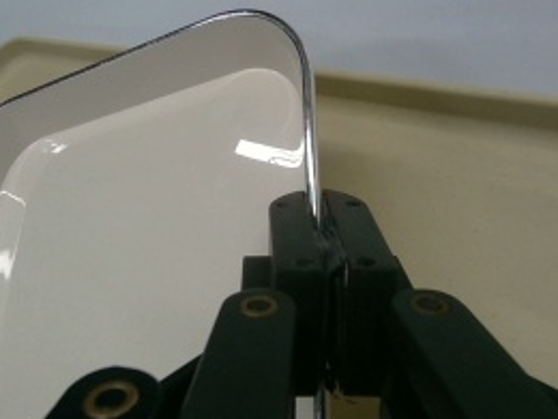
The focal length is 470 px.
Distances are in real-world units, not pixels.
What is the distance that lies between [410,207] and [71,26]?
0.841ft

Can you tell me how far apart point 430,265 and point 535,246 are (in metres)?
0.027

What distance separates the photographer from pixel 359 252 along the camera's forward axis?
81mm

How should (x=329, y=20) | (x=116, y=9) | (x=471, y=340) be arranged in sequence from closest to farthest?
(x=471, y=340) → (x=329, y=20) → (x=116, y=9)

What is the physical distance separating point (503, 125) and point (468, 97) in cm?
1.3

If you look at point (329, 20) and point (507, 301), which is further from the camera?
point (329, 20)

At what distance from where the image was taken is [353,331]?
0.076 metres

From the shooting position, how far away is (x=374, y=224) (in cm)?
9.2

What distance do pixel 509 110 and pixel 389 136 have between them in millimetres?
37

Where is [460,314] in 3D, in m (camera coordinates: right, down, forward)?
(0.027, 0.015, 0.069)

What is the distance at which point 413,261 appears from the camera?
5.35 inches

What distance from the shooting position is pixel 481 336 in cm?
6.4

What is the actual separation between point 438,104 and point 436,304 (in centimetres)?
9.0

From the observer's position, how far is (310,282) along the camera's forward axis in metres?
0.077

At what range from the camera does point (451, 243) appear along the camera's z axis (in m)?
0.133

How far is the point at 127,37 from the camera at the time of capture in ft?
0.844

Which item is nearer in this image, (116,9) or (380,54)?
(380,54)

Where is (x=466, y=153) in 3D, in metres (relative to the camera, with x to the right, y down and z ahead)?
(0.056, -0.017, 0.139)

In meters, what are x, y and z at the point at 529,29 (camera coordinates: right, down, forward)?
(0.080, -0.058, 0.149)

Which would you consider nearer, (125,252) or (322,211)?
(322,211)

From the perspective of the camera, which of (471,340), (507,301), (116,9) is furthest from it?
(116,9)

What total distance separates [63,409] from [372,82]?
0.132 metres

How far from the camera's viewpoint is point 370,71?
172 millimetres
